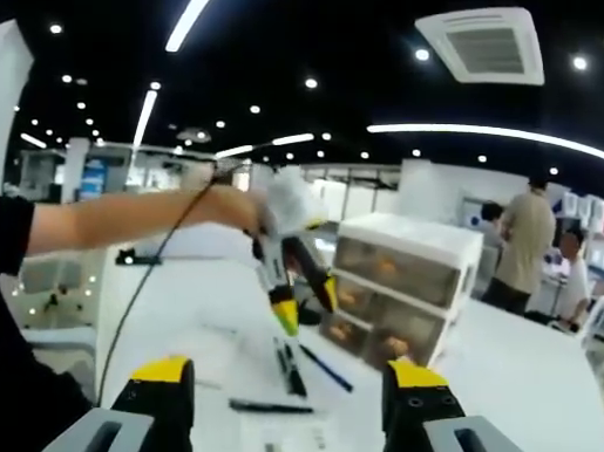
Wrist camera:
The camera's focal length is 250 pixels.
Of the spot at pixel (398, 296) and the spot at pixel (176, 370), the lower depth value goes to the spot at pixel (176, 370).
Along the camera's viewing axis, the black pens @ (293, 372) is 31.4 cm out.
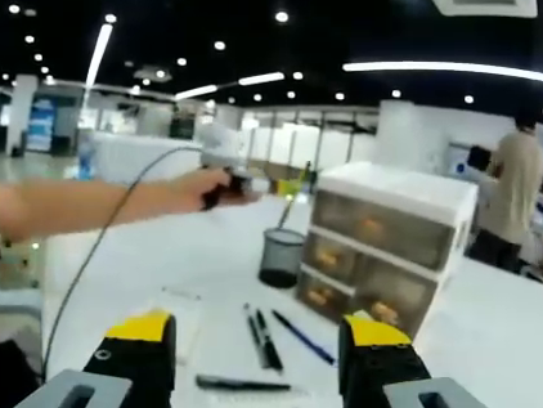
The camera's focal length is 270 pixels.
Of the spot at pixel (292, 18) and the spot at pixel (182, 333), the lower depth value goes to the spot at pixel (182, 333).
Along the camera's viewing axis, the spot at pixel (256, 367) is 28.2 cm out.
